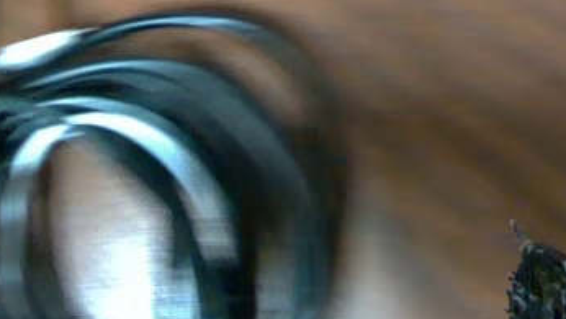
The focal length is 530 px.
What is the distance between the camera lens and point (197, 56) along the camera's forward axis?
156mm

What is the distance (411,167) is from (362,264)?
29mm

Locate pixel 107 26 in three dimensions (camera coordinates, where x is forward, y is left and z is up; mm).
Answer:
(162, 56, 42)

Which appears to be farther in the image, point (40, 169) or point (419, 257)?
point (40, 169)

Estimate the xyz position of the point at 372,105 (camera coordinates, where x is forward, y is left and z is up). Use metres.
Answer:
(0.146, -0.024, 0.015)

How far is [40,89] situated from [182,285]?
7.4 cm

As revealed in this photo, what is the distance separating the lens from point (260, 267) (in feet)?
0.495

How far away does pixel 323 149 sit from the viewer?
0.485 feet

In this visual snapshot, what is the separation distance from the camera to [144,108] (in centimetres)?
15.3

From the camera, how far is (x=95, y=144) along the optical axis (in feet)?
0.525

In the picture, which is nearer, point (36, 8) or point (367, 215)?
point (367, 215)

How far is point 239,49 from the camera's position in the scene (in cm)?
15.3

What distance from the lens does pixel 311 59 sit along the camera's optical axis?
149 mm

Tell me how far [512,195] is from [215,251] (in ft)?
0.260

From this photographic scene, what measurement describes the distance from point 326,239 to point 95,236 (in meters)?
0.071

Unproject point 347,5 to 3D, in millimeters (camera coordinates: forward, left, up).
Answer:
(147, -18, 43)

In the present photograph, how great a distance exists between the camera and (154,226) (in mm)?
158

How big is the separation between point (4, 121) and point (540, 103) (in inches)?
6.09

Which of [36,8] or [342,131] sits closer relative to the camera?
[342,131]

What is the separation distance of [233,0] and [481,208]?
0.291 ft

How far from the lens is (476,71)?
14.0cm
